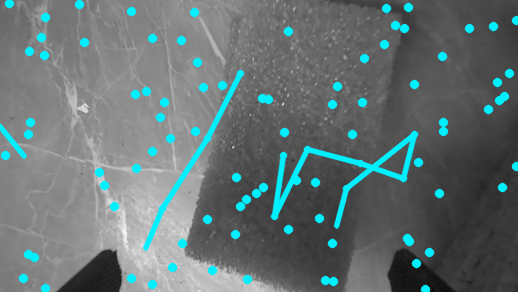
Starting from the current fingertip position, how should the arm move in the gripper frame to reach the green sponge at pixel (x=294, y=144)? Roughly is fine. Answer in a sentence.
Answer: It's 2 cm to the right, 2 cm up and 4 cm forward.
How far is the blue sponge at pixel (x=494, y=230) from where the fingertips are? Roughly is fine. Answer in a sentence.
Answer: It's 11 cm.
